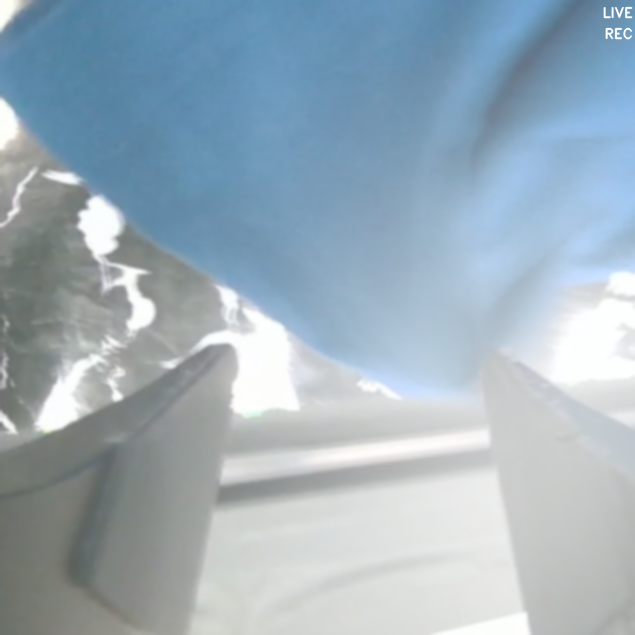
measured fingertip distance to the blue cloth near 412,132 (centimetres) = 6
